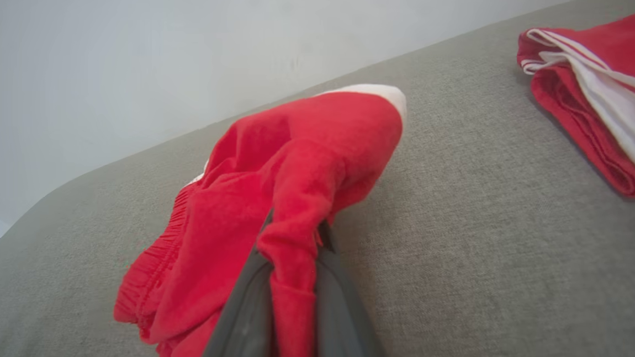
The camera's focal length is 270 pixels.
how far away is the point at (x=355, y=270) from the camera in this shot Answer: 14.3 centimeters.
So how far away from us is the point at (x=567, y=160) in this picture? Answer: Close to 14.6 centimeters.
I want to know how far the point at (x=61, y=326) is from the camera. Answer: Around 17.9 centimeters.
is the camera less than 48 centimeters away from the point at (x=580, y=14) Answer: Yes
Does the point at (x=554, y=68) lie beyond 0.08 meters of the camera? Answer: Yes
